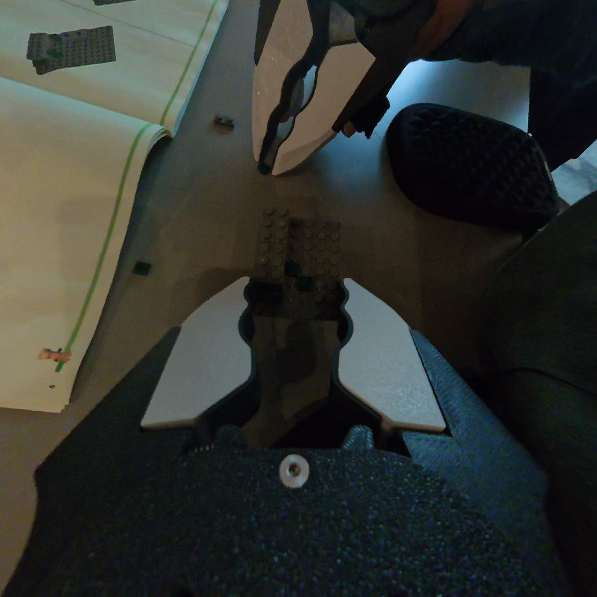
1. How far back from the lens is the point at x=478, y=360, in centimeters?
I'd say 20 cm.
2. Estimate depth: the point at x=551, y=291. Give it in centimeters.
16 cm, roughly.
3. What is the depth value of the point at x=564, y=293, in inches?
6 in or so.
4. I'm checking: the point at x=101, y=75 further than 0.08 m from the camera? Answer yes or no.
Yes
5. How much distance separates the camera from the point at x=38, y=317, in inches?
The point at x=38, y=317 sits about 5 in away.
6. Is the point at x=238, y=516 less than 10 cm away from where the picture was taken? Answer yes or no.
Yes
